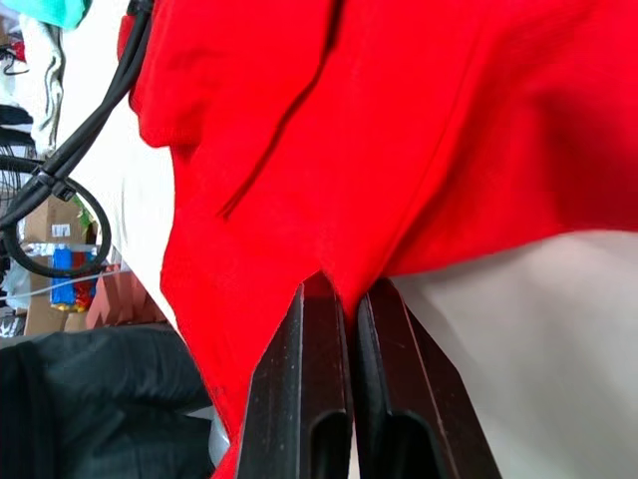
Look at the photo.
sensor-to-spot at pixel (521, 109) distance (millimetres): 72
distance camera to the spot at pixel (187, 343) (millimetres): 153
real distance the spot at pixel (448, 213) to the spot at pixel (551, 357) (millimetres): 41
